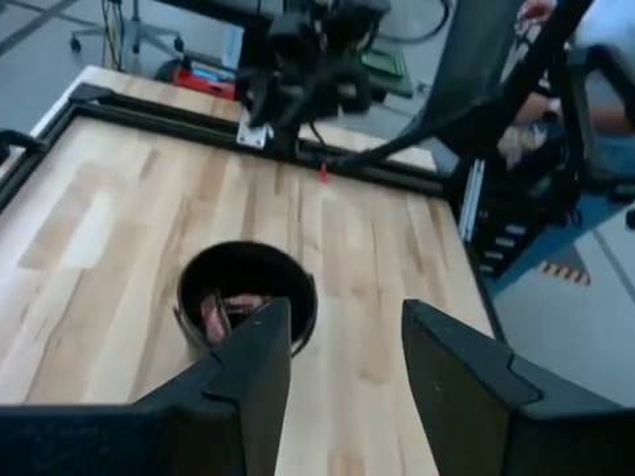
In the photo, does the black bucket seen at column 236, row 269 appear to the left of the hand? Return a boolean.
True
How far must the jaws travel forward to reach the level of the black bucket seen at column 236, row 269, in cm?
Around 37.3 cm.
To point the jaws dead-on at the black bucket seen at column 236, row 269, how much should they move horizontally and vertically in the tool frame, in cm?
Left by 9.9 cm, down by 14.9 cm.
